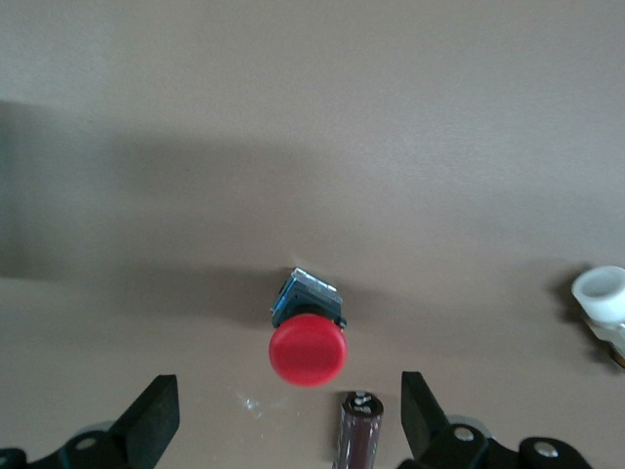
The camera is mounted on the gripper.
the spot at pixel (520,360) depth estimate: 28.1 centimetres.
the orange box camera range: Not in the image.
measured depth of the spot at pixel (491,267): 26.2 centimetres.
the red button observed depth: 18.8 centimetres.
